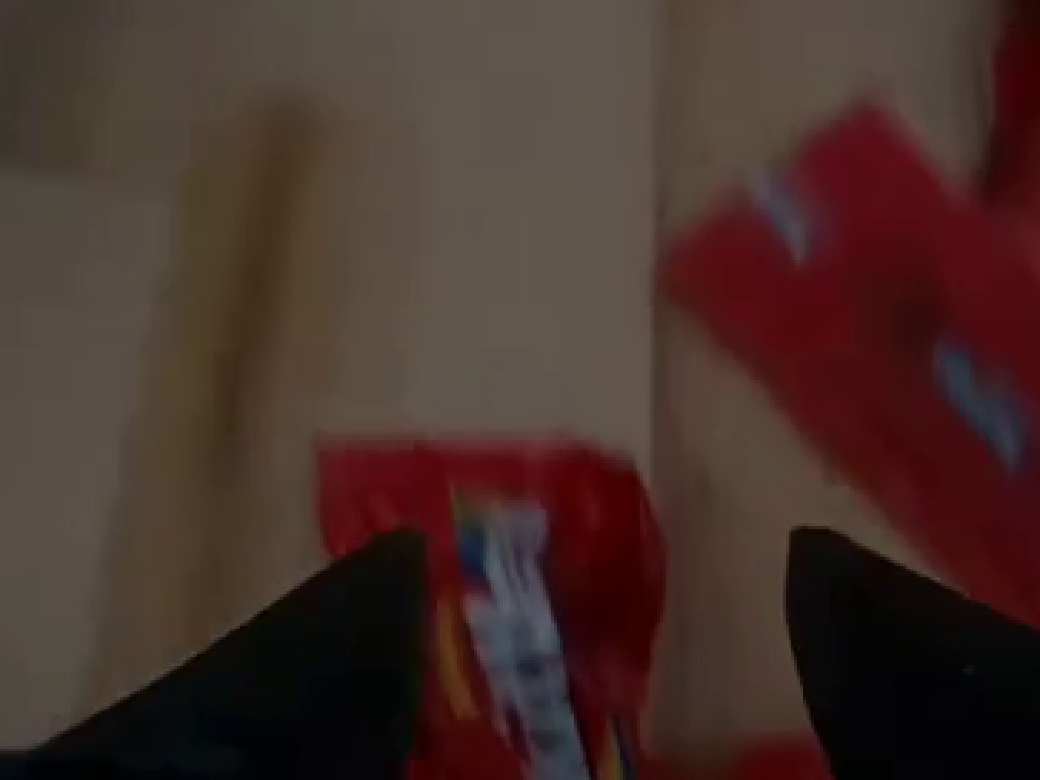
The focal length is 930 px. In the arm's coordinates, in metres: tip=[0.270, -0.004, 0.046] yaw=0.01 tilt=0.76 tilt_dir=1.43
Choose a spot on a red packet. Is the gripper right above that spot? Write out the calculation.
Red packet: pixel (530, 678)
Where the gripper would land: (570, 629)
Offset right in the picture ≈ -0.006 m
Offset up in the picture ≈ -0.007 m
Picture right, in the arm's axes = (cos(yaw), sin(yaw)) = (cos(0.01), sin(0.01)) = (1.000, 0.010)
Picture up, in the arm's axes = (-sin(yaw), cos(yaw)) = (-0.010, 1.000)
Move = offset right × picture right + offset up × picture up = -0.006 × (1.000, 0.010) + (-0.007) × (-0.010, 1.000) = (-0.006, -0.007) m
Target = tip + move = (0.270, -0.004) + (-0.006, -0.007) = (0.264, -0.011) m
Length of the move = √((-0.006)² + (-0.007)²) = 0.009 m
Lined up (within 0.02 m)? 0.009 < 0.02, so yes
